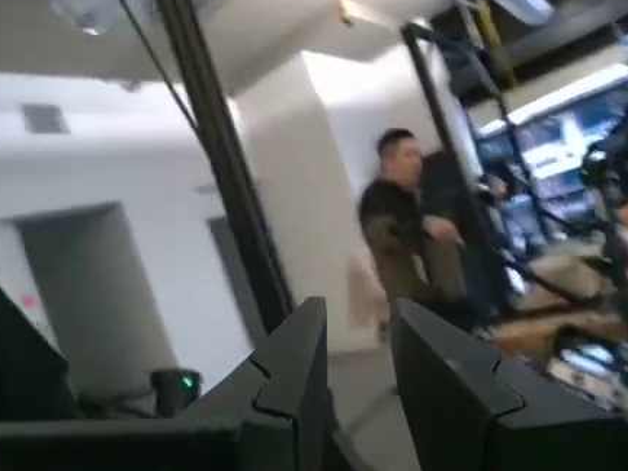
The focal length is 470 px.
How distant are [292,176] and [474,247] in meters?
2.873

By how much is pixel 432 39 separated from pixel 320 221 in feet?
8.042

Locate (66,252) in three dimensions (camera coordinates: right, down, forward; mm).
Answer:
(-1873, 126, 3601)

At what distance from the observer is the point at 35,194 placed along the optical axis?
348.1cm

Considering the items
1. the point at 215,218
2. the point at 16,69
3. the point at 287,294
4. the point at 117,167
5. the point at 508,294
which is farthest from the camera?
the point at 215,218

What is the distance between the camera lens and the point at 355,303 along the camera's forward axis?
3331 mm

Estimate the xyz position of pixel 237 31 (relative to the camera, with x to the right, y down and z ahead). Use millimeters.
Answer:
(-575, -1542, 3573)

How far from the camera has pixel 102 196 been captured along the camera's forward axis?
3.813 m

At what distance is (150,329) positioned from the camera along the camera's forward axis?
3.824 meters

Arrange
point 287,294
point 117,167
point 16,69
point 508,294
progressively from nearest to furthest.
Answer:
point 287,294
point 508,294
point 16,69
point 117,167

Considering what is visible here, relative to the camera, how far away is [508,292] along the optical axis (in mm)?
1661

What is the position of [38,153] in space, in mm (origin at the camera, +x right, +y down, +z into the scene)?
(-2059, -615, 3559)

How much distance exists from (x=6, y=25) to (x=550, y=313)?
11.213ft

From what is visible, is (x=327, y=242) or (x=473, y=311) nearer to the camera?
(x=473, y=311)

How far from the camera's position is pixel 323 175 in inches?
163.84

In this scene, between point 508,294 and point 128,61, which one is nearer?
point 508,294

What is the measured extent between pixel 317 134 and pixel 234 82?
0.971 m

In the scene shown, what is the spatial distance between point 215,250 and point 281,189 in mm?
831

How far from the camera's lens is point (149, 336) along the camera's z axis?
12.451 ft

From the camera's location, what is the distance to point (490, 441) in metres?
0.061

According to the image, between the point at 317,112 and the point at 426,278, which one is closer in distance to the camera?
the point at 426,278

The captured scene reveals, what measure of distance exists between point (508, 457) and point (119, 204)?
417.8cm

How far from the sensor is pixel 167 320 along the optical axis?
3903 mm
